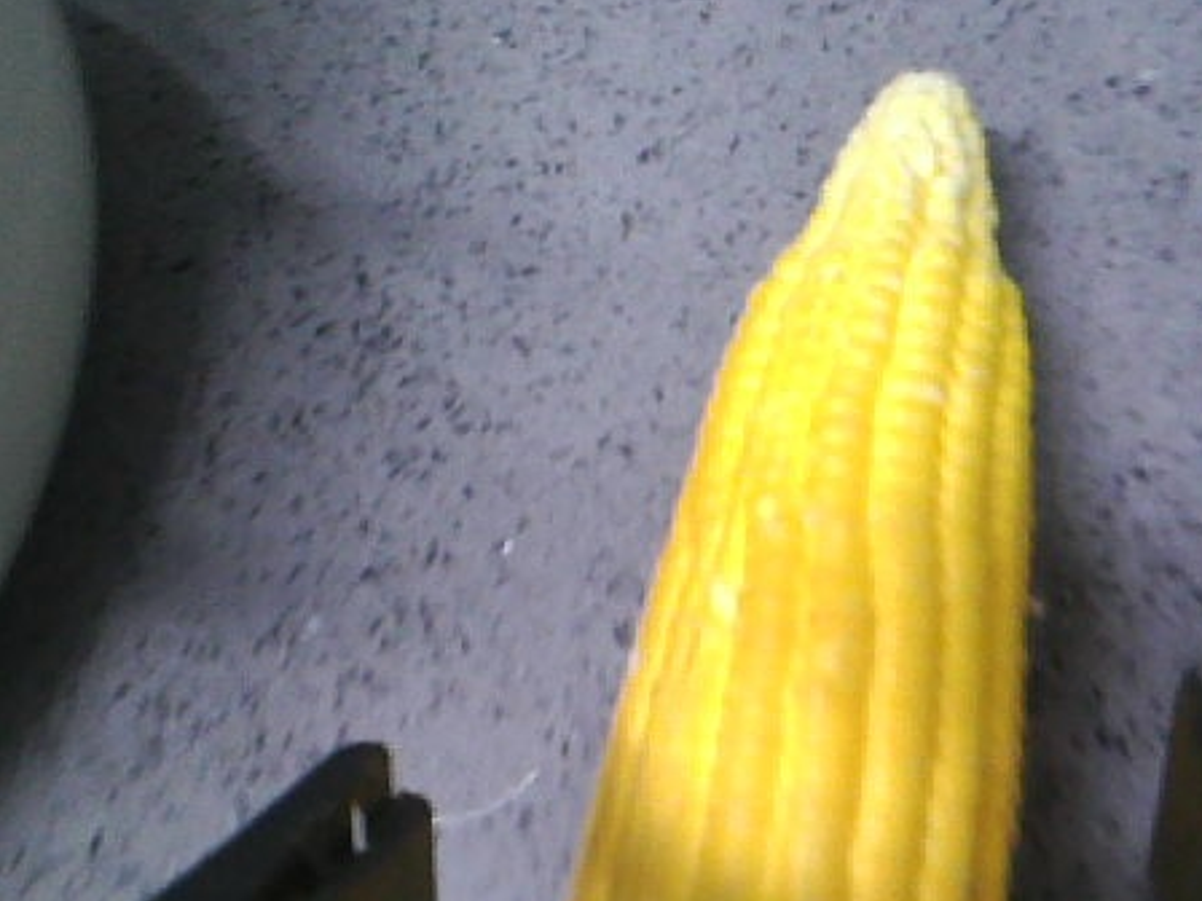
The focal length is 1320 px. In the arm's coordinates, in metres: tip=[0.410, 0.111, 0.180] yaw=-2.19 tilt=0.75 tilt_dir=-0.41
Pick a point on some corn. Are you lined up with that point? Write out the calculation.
Corn: at (838, 661)
Going straight down, the gripper lands at: (834, 853)
Offset right in the picture: about 0.000 m
Offset up in the picture: about 0.020 m
Picture right, in the arm's axes = (cos(yaw), sin(yaw)) = (cos(-2.19), sin(-2.19)) = (-0.580, -0.814)
Picture up, in the arm's axes = (-sin(yaw), cos(yaw)) = (0.814, -0.580)
Move = offset right * picture right + offset up * picture up = 0.000 * (-0.580, -0.814) + 0.020 * (0.814, -0.580) = (0.016, -0.012) m
New position = tip + move = (0.410, 0.111) + (0.016, -0.012) = (0.426, 0.099) m
Length of the move = sqrt(0.016^2 + (-0.012)^2) = 0.02000 m
Lined up (within 0.02 m)? 0.02000 >= 0.02, so no
